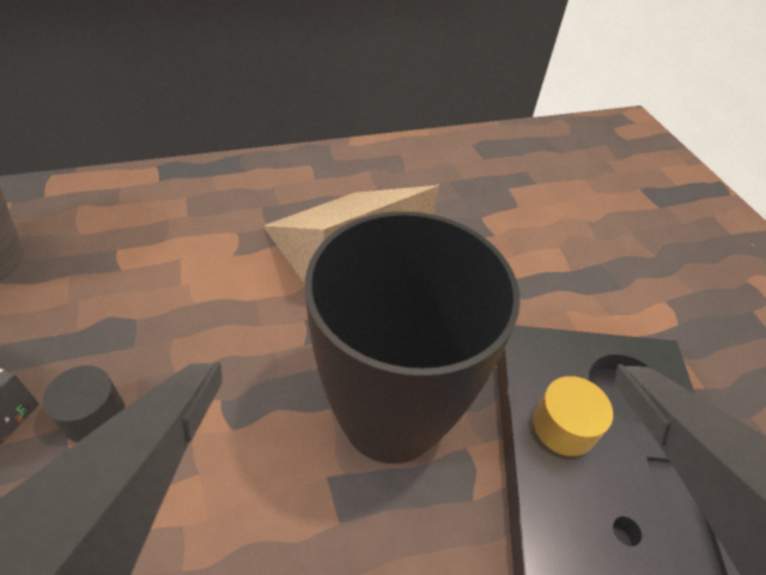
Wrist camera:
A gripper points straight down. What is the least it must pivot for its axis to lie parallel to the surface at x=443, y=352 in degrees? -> 11
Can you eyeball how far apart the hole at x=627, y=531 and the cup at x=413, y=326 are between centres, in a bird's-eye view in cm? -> 12.5
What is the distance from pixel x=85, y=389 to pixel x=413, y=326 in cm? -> 17.0
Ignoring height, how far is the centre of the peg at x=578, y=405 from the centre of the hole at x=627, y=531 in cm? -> 5.5
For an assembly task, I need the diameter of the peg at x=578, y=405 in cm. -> 3.3
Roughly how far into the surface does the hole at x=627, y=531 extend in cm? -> 1.2
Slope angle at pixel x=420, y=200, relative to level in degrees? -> 89
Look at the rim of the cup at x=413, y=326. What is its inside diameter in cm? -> 8.1
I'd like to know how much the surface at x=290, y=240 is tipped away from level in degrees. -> 90
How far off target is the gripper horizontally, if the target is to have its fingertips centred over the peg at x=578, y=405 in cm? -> 11.1
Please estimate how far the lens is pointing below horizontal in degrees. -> 49
